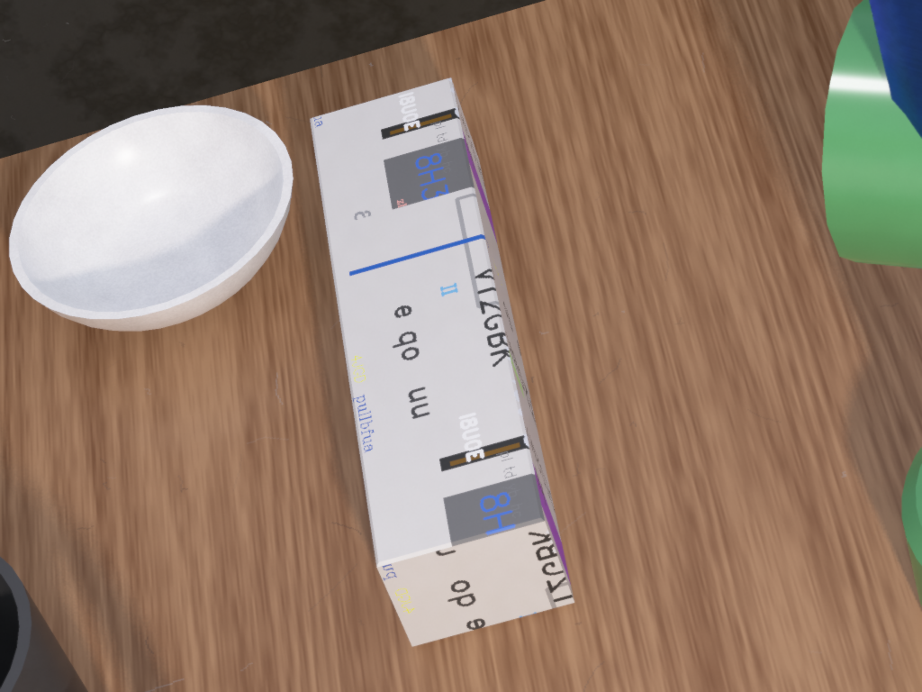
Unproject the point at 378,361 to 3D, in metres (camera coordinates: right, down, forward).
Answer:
(-0.023, 0.004, 0.733)

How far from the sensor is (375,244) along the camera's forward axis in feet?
2.511

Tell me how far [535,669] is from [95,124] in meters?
0.601

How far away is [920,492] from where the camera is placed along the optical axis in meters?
0.658

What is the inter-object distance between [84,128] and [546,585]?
593mm

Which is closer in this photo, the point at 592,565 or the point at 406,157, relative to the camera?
the point at 592,565

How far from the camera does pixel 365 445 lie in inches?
28.09

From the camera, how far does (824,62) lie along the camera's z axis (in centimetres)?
82.4

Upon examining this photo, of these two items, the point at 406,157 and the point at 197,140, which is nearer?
the point at 406,157

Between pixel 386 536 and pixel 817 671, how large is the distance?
115 mm

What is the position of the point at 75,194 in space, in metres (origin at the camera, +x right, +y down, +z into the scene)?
(-0.122, -0.048, 0.846)

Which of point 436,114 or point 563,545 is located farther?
point 436,114

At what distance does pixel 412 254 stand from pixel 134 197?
131 millimetres

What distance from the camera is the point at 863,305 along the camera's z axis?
29.62 inches

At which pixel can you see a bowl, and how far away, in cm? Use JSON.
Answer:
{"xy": [153, 218], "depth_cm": 84.8}

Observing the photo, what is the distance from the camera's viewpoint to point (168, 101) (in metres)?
1.230

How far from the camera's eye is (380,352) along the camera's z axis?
73.6 centimetres

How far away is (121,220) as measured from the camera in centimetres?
84.9
